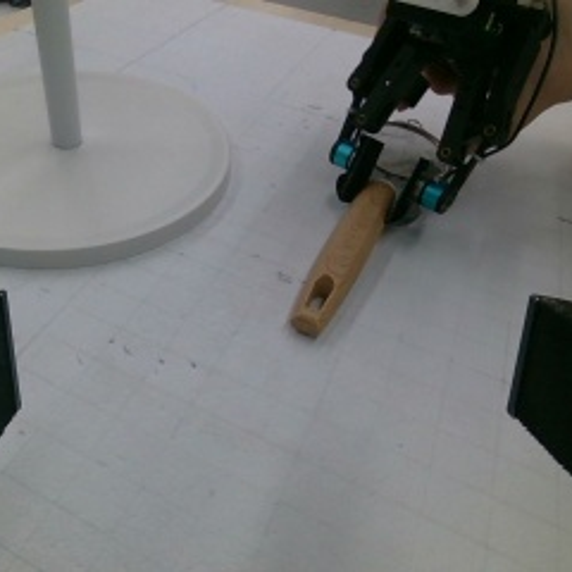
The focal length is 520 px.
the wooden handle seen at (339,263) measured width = 21 millimetres.
